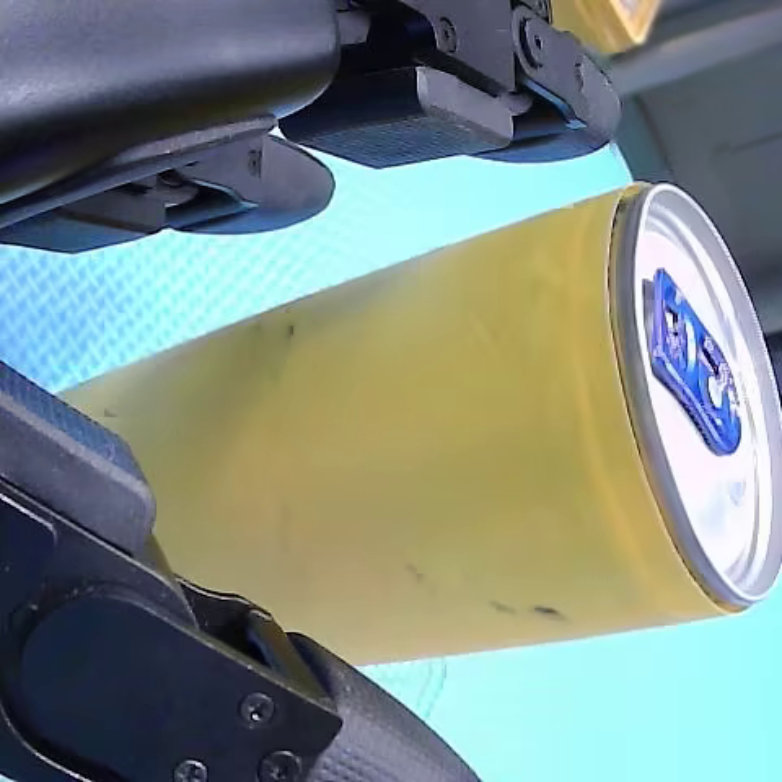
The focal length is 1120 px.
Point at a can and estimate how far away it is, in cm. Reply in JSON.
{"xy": [509, 439], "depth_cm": 12.0}
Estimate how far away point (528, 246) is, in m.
0.127
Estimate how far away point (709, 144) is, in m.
2.348
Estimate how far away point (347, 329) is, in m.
0.137
